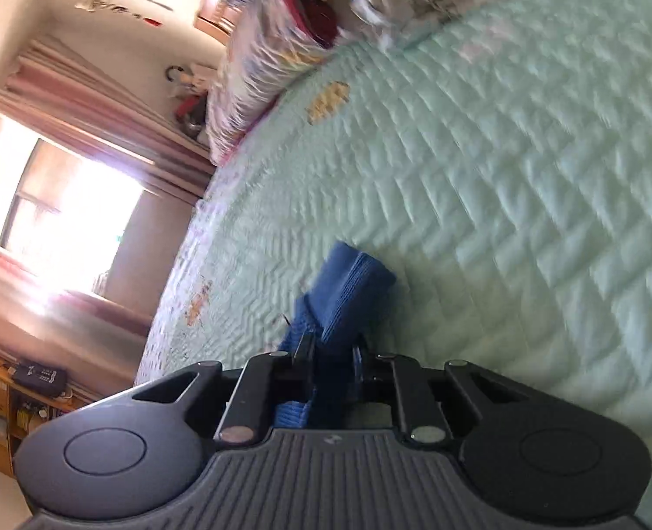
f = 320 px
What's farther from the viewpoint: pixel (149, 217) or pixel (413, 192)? pixel (149, 217)
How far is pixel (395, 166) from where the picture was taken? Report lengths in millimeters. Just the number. 201
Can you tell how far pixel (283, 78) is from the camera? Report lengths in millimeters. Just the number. 574
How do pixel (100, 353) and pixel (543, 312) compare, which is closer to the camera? pixel (543, 312)
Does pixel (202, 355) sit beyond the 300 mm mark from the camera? yes
